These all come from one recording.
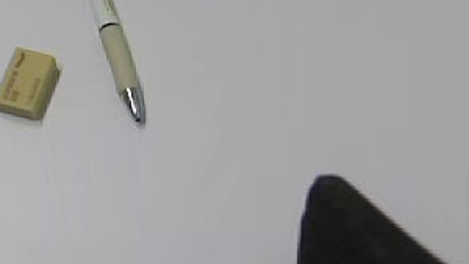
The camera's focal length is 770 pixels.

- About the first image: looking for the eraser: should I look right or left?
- left
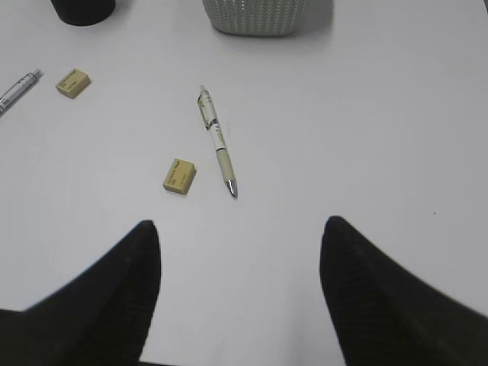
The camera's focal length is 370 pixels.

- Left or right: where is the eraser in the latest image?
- left
